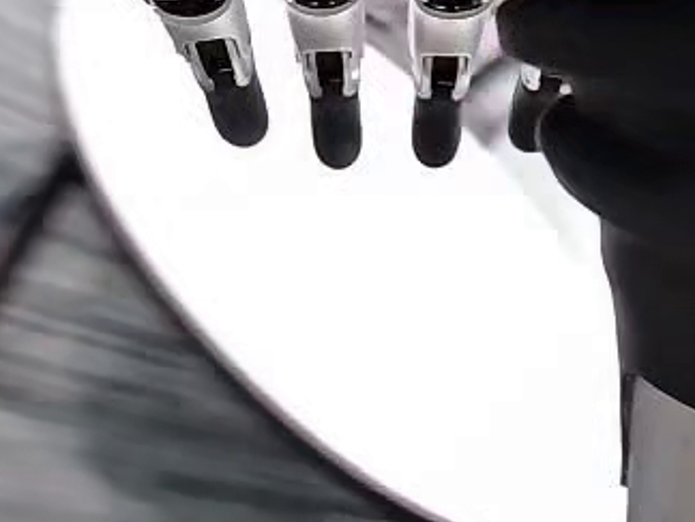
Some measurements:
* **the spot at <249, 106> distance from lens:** 15.8 cm.
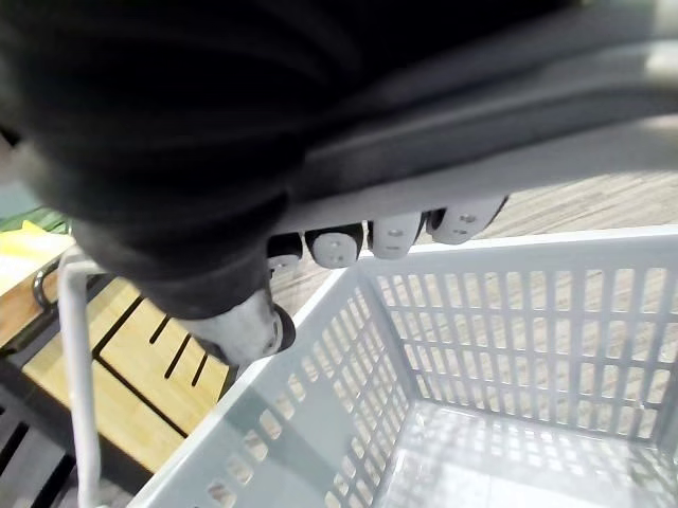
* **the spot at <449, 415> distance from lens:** 32.9 cm.
